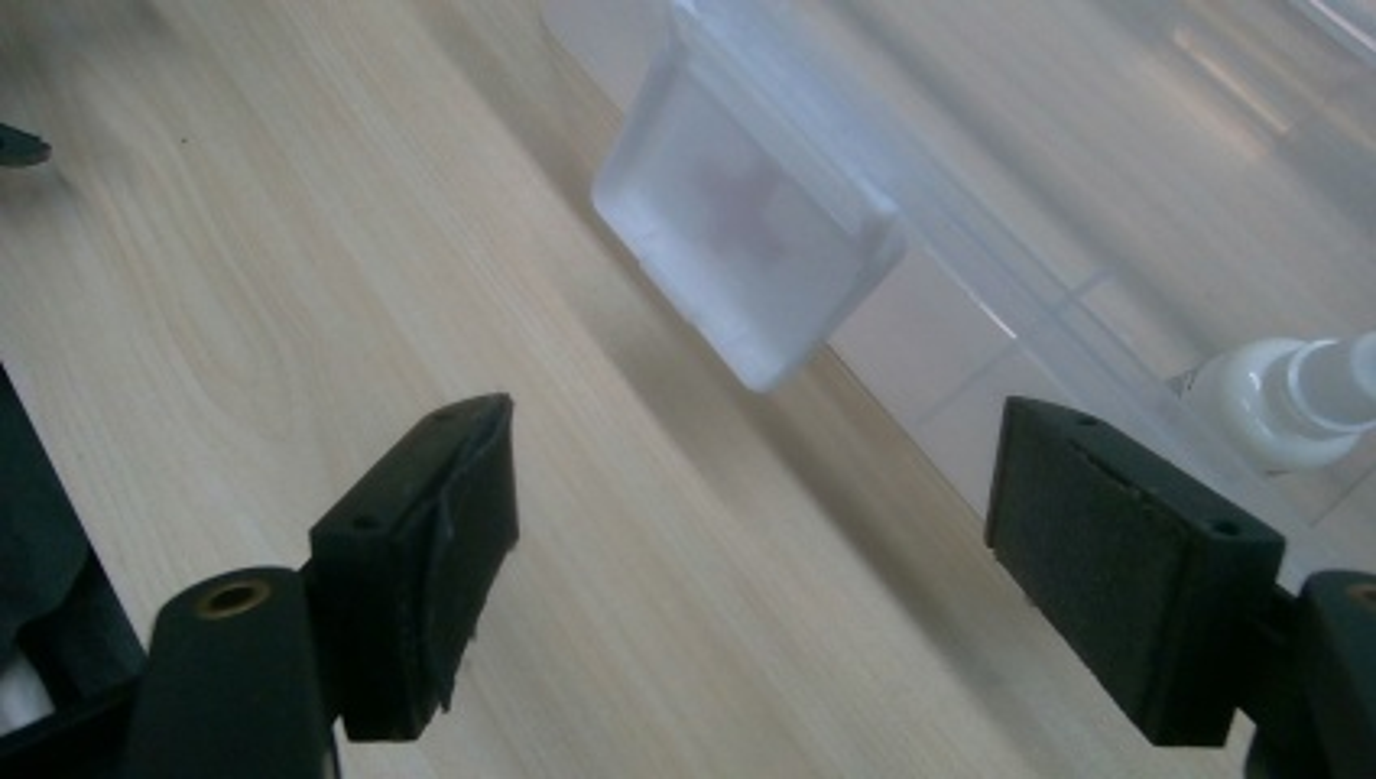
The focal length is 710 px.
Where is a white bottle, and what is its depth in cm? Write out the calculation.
Location: (1283, 394)
Endpoints: (1274, 342), (1282, 468)
Apparent size = √((1282 − 1274)² + (468 − 342)²) = 126 px
Real size ≈ 2.8 cm
Distance from the camera = focal length × real size ÷ apparent size = 710 × 2.8 ÷ 126 = 15.8 cm
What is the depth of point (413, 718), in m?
0.069
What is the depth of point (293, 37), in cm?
25.6
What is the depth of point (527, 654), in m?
0.198
